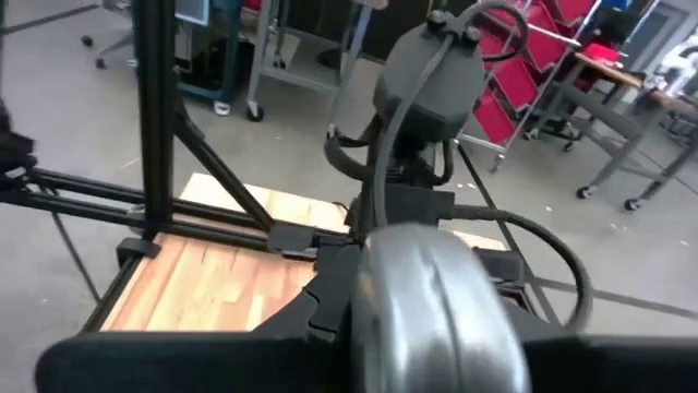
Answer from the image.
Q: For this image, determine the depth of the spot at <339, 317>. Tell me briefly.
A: The depth is 6 cm.
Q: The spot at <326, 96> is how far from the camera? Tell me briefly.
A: It's 308 cm away.
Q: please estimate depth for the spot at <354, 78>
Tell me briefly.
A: Its depth is about 373 cm.
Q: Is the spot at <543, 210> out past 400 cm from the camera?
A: No
